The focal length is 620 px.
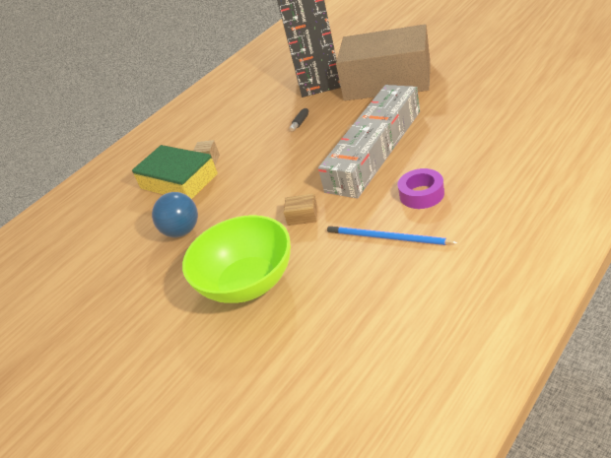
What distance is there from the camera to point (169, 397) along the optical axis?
591 millimetres

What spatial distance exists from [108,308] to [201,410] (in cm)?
20.1

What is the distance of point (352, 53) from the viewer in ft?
2.982

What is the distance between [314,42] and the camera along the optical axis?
92.2 cm

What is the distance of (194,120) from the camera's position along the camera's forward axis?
39.48 inches

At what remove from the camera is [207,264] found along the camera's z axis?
2.294ft

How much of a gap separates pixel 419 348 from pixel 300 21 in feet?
1.755

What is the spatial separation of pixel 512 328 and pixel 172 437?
0.321 m

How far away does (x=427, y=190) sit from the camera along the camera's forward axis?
0.709 meters

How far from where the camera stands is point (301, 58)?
0.936 meters

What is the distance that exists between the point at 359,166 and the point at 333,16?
0.558m

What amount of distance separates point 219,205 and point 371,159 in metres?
0.205

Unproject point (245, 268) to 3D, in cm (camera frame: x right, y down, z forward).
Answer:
(-6.7, 4.4, 70.0)

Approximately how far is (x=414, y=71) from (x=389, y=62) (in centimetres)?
3.7

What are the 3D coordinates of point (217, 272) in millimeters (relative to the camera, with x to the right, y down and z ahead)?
(-100, 49, 700)

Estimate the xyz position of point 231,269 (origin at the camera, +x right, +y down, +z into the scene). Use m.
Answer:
(-0.084, 0.046, 0.704)

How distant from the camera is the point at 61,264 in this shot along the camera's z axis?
2.594 ft

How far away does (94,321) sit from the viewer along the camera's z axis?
2.281 ft
